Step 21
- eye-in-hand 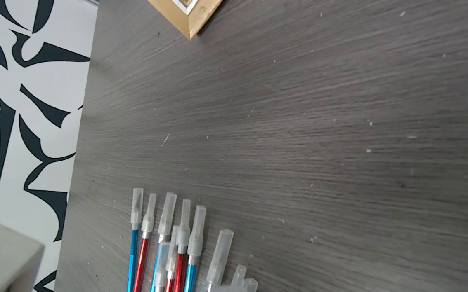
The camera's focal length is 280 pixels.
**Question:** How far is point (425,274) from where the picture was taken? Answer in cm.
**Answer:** 12.6 cm

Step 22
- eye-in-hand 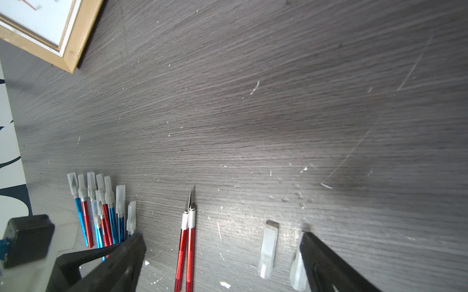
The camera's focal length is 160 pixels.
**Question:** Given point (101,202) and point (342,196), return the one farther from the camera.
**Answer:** point (101,202)

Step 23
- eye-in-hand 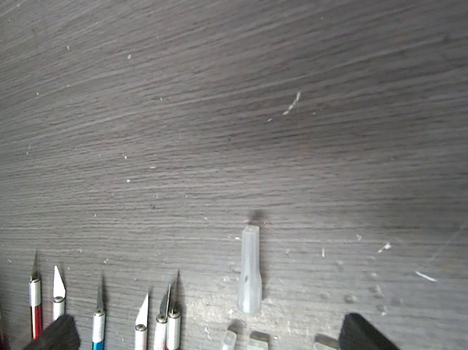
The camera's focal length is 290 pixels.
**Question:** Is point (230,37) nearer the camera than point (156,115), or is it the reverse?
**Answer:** point (230,37)

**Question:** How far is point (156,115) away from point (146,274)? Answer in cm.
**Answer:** 9.9 cm

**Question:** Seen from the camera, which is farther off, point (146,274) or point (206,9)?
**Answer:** point (146,274)

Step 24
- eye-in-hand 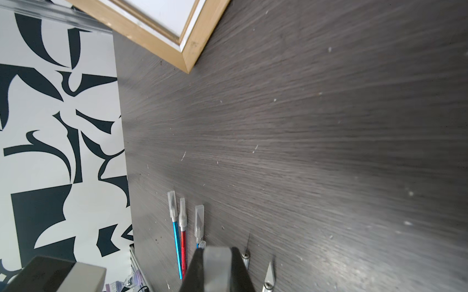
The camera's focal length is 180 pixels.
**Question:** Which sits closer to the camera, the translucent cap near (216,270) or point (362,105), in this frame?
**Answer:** the translucent cap near (216,270)

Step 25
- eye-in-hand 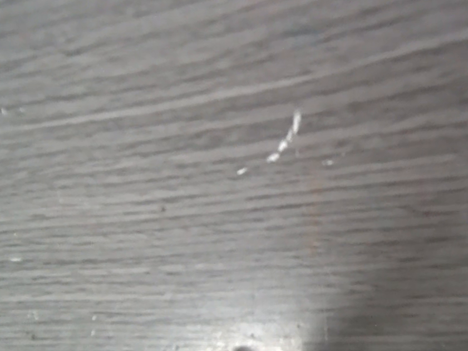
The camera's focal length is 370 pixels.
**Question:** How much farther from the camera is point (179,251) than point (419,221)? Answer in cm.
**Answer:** 2.8 cm

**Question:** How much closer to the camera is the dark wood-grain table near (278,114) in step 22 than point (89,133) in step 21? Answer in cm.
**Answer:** 47.4 cm

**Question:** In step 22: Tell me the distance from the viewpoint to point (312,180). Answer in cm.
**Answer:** 12.5 cm

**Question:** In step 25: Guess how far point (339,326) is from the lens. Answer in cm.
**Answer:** 8.4 cm

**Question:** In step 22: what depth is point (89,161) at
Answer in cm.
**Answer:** 30.6 cm

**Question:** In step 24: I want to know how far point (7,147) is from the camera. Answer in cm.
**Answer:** 45.3 cm

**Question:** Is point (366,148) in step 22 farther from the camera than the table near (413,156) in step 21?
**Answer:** no

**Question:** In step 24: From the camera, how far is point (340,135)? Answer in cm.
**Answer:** 11.6 cm

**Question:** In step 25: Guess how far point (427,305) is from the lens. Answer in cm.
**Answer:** 7.3 cm

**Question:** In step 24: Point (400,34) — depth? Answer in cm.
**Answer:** 9.3 cm

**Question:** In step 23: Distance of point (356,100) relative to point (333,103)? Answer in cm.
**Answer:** 0.9 cm

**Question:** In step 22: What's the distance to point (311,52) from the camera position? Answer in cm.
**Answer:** 11.5 cm

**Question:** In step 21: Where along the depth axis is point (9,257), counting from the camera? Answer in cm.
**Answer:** 8.5 cm

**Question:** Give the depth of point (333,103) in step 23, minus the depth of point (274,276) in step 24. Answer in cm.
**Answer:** -3.3 cm

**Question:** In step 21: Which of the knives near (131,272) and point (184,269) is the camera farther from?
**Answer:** the knives near (131,272)

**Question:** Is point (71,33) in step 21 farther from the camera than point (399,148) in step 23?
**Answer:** yes

